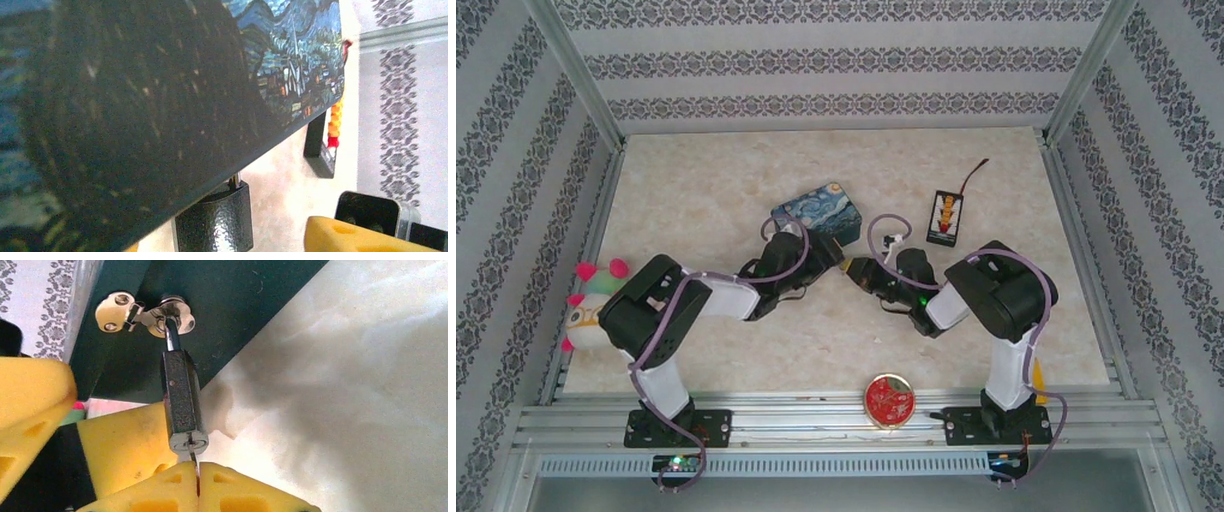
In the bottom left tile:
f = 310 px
What vertical offset, in the gripper frame, lies between the key seen at (195, 461) and the gripper's approach axis? I need it in cm. Use signs: + is up.
0.7

